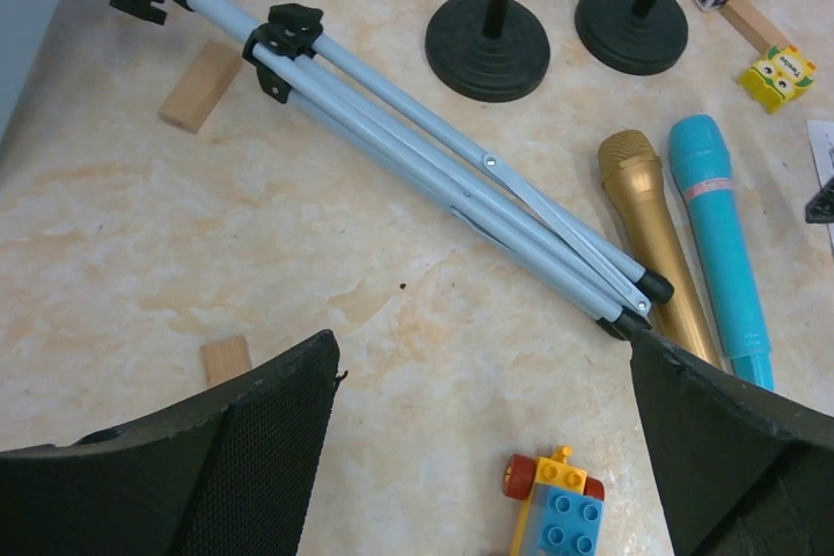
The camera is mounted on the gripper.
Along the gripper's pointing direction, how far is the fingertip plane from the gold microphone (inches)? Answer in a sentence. The gold microphone is 9.3 inches ahead.
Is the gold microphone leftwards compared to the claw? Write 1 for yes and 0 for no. 0
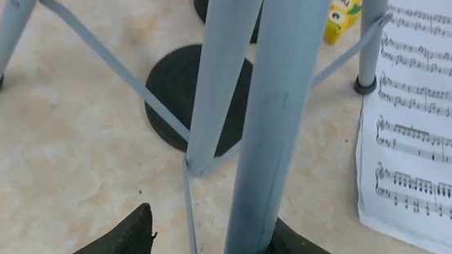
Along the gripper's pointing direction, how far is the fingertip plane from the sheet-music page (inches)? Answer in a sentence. The sheet-music page is 5.9 inches ahead.
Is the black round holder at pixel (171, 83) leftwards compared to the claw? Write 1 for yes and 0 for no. 1
